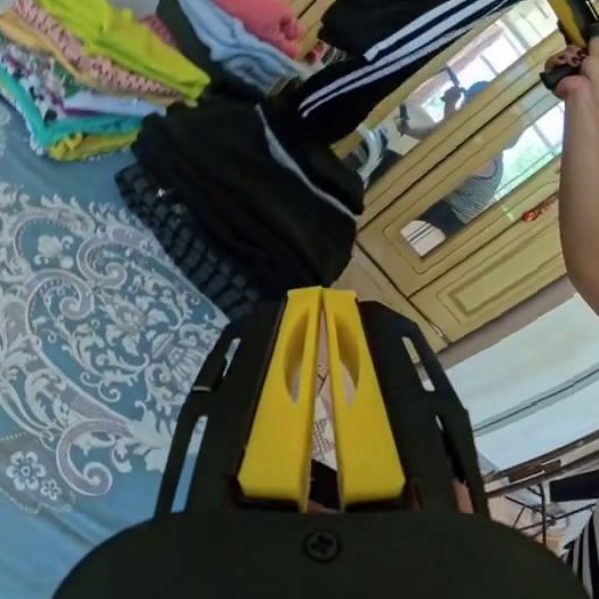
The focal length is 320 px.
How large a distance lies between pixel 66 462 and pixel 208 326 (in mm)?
257

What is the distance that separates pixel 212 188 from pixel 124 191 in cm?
15.9

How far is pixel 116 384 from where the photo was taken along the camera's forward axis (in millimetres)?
322

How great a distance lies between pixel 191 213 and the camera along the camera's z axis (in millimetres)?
420

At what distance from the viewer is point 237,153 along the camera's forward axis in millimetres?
474

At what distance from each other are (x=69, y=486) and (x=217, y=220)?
13.75 inches

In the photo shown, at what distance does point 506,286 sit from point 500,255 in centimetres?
17.3

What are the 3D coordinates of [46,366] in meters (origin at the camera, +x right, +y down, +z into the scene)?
(-0.271, 0.069, 0.279)

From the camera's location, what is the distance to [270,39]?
25.72 inches

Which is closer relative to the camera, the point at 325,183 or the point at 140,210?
the point at 140,210

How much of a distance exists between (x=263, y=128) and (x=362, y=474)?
0.629m

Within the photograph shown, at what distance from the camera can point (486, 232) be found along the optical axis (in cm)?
113.1

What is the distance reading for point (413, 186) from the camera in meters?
1.146

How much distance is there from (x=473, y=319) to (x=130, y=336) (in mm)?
1468

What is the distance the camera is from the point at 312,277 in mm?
422

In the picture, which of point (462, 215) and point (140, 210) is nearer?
point (140, 210)

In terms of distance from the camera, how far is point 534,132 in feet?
2.878

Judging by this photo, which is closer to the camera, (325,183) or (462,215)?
(325,183)

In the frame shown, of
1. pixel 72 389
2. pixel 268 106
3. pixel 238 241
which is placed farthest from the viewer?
pixel 268 106

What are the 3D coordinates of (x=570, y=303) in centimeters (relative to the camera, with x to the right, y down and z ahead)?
(115.8, 1.3, 107.8)

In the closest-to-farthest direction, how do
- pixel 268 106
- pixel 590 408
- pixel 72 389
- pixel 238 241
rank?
pixel 72 389
pixel 238 241
pixel 268 106
pixel 590 408

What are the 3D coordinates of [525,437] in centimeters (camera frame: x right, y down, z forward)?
(142.5, 88.0, 162.4)

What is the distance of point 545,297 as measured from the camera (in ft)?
3.925
